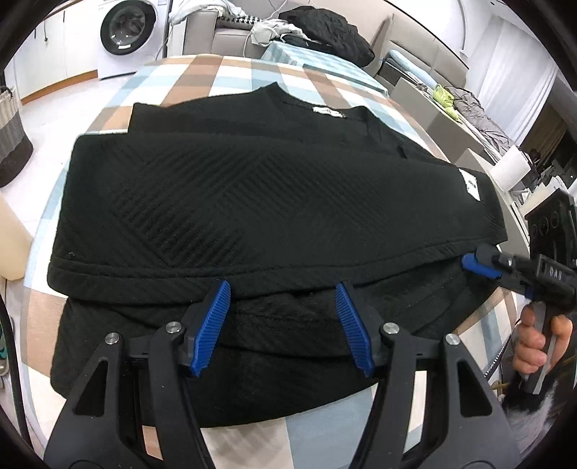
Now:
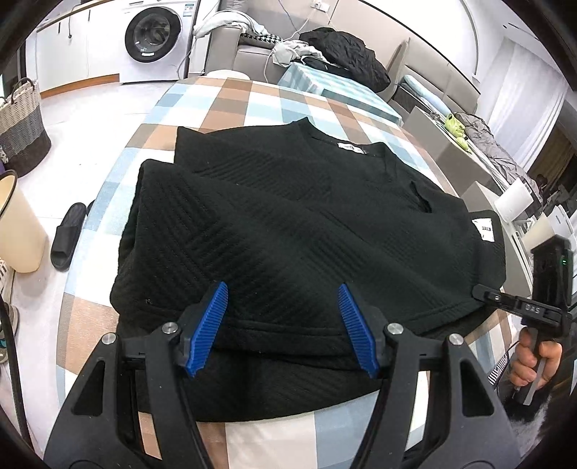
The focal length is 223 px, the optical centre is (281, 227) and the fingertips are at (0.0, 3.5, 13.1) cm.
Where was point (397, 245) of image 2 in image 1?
[382, 208]
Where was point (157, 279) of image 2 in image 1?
[94, 258]
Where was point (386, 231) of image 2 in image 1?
[367, 193]
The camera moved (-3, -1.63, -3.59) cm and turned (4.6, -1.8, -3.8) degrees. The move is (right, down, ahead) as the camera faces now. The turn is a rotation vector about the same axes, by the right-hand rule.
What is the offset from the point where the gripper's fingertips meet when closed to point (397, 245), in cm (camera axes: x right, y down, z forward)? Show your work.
In image 1: (382, 208)
Lens distortion: too large to triangulate
Depth ≈ 25.8 cm
Right of the camera ≈ 14.9 cm
Down from the camera ≈ 2.3 cm
Offset = (right, down, depth) − fingertips = (14.9, 2.3, 25.8) − (0.0, 3.5, 13.1) = (14.9, -1.2, 12.7) cm
Between the fingers? no
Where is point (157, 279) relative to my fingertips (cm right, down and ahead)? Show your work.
In image 1: (94, 258)
Lens distortion: too large to triangulate
Depth ≈ 12.5 cm
Right of the camera ≈ -8.1 cm
Down from the camera ≈ 3.4 cm
Offset = (right, down, depth) − fingertips = (-8.1, 3.4, 12.5) − (0.0, 3.5, 13.1) = (-8.1, -0.1, -0.6) cm
Between the fingers? no
